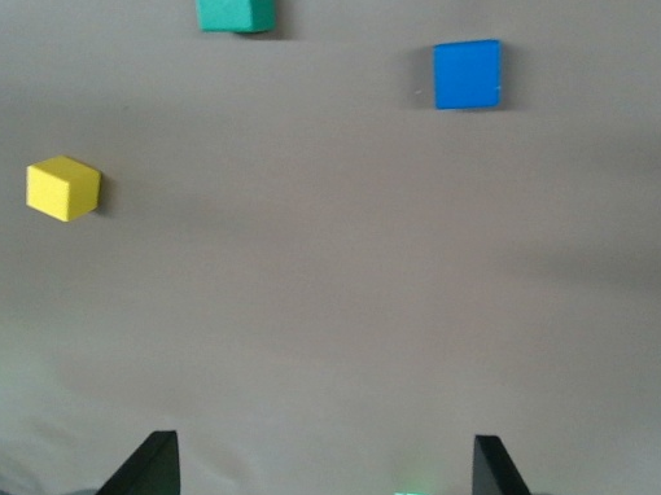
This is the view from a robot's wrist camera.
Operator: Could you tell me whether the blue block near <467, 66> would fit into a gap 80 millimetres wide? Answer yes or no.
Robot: Yes.
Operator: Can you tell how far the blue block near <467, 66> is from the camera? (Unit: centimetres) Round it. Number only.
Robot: 39
